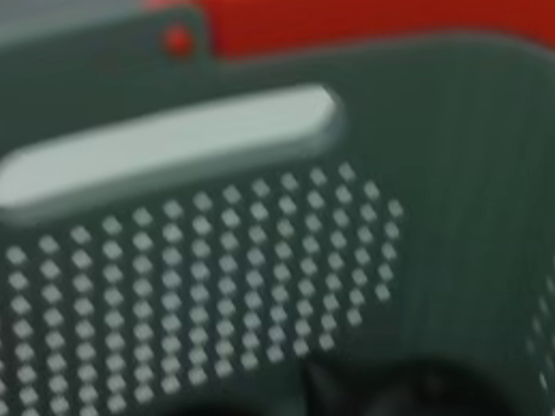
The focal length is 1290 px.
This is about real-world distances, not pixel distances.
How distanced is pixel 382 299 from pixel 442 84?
0.297ft

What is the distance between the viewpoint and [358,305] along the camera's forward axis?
471mm

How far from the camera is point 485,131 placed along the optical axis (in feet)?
1.40

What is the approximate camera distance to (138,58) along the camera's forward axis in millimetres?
377

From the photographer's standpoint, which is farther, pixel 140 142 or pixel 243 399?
pixel 140 142

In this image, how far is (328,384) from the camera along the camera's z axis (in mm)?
455

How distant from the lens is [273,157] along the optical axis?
16.69 inches

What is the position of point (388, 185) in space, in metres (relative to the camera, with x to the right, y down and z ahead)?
(0.038, -0.008, 0.443)

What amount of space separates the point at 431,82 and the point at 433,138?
21 millimetres

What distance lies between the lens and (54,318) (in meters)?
0.41

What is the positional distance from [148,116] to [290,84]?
0.05 meters

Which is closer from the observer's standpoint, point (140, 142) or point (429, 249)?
point (429, 249)

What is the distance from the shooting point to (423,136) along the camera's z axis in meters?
0.43

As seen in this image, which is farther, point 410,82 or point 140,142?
point 140,142

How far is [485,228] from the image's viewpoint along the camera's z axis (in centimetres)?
44.6

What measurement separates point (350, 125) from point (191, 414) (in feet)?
0.40

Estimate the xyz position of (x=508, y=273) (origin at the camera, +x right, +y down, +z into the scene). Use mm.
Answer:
(81, 23, 449)

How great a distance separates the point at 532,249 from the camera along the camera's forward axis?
43.8 centimetres

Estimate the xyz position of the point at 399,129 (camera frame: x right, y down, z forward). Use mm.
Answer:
(41, -26, 431)

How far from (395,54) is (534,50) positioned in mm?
45

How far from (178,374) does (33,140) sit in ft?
0.39
